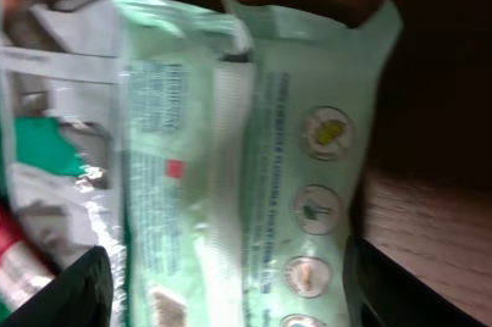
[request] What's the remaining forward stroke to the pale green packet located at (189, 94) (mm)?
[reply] 32 mm
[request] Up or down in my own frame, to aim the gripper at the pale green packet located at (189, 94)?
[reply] up
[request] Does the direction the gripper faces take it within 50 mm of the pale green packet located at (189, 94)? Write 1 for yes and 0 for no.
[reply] 1
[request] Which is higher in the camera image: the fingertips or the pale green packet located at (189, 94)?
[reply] the pale green packet located at (189, 94)
